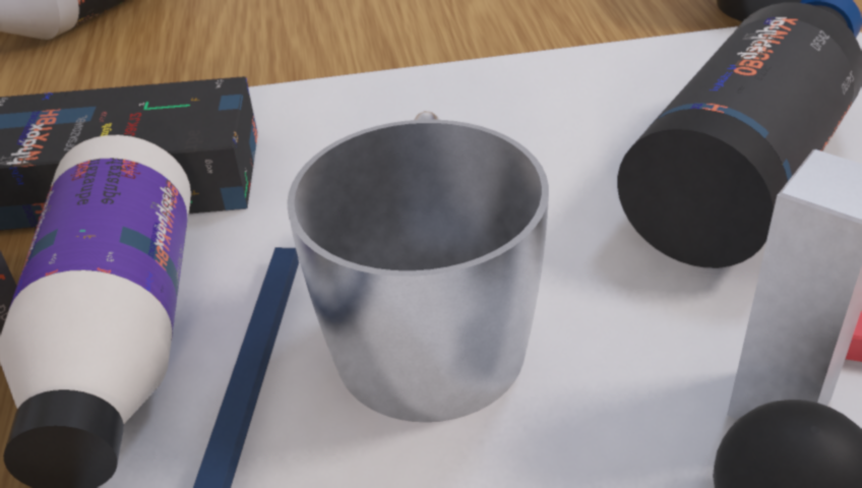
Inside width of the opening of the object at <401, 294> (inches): 3
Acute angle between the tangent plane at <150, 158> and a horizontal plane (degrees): 40
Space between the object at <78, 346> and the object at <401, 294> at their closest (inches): 2
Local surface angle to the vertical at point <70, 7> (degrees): 17
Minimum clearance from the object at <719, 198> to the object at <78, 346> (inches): 6
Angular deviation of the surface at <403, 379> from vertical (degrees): 7
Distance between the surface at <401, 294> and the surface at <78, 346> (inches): 4
